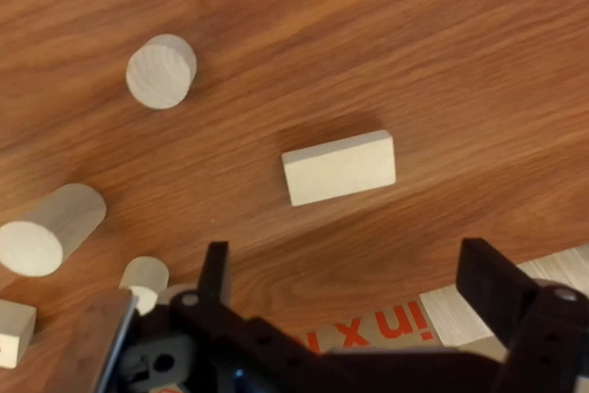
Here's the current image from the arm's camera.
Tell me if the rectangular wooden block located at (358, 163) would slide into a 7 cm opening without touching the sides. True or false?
True
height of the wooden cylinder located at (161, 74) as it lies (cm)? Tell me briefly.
I'd say 3 cm.
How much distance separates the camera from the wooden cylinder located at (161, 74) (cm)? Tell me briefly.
Around 19 cm.
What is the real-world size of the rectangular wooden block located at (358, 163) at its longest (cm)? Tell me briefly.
It comes to about 6 cm.
